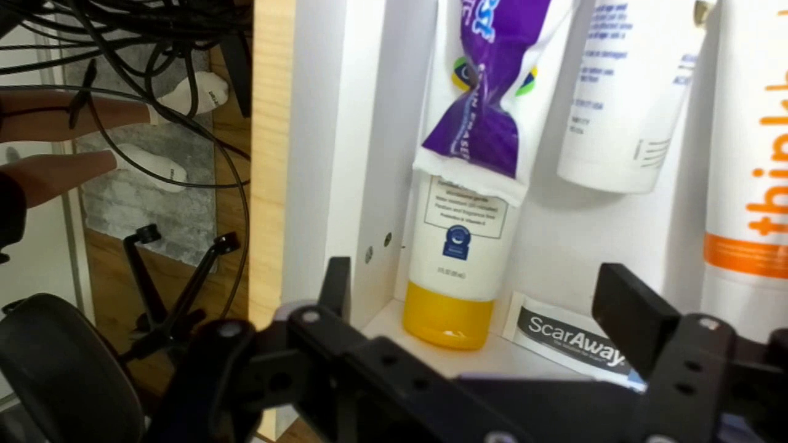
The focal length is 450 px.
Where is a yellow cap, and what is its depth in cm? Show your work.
Pixel: (447, 320)
Endpoints: (404, 308), (488, 328)
Size in pixels = sqrt((488 - 404)**2 + (328 - 308)**2) = 86 px
Actual size ~ 4.3 cm
Distance from the camera = focal length * actual size / size in pixels = 450 * 4.3 / 86 = 22.5 cm
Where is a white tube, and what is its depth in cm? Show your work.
Pixel: (647, 34)
Endpoints: (579, 73), (682, 102)
Size in pixels = sqrt((682 - 579)**2 + (102 - 73)**2) = 107 px
Actual size ~ 3.6 cm
Distance from the camera = focal length * actual size / size in pixels = 450 * 3.6 / 107 = 15.1 cm
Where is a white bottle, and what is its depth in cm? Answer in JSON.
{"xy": [745, 282], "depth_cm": 16.2}
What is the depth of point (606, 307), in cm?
15.4
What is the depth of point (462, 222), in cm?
20.9
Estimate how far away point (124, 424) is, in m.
1.022
